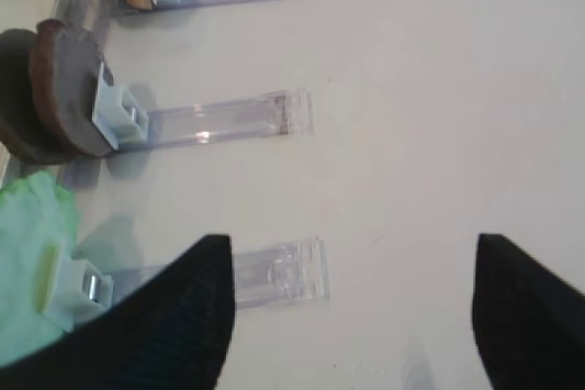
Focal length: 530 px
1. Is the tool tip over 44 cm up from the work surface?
No.
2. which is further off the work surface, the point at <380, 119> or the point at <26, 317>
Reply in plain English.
The point at <26, 317> is higher.
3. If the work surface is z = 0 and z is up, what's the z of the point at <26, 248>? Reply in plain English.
It's 7.1 cm up.
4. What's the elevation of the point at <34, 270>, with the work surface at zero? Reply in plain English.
Its height is 6.0 cm.
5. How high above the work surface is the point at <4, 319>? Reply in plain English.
It's 6.7 cm up.
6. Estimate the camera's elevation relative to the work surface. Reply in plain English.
The camera is at 31.0 cm.
